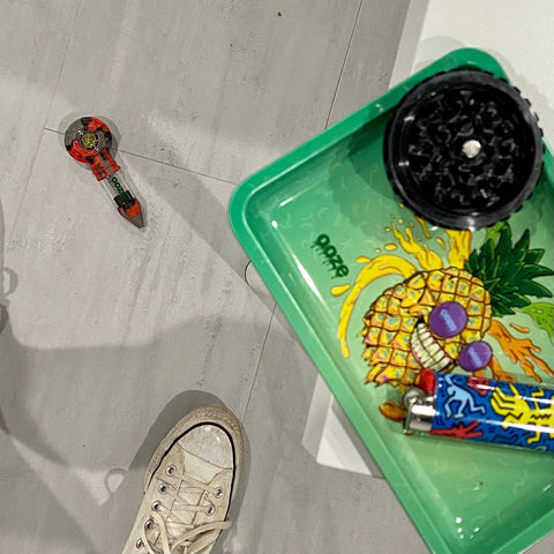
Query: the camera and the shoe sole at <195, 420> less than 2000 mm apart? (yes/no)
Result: Yes
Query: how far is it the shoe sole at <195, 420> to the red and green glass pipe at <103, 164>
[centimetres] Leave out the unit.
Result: 27.9
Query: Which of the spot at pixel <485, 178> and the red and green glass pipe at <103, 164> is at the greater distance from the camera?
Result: red and green glass pipe at <103, 164>
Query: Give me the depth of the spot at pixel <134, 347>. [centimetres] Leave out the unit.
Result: 105.6
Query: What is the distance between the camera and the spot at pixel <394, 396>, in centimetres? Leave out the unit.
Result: 88.6
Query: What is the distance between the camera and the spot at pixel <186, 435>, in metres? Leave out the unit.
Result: 1.049
